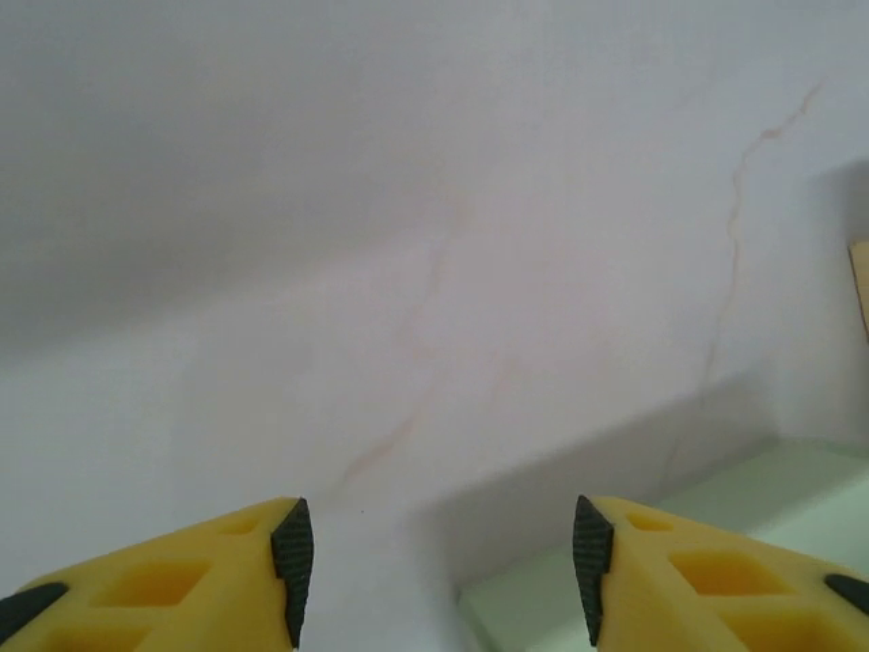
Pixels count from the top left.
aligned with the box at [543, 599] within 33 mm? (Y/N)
N.
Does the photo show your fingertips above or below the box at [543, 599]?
Above.
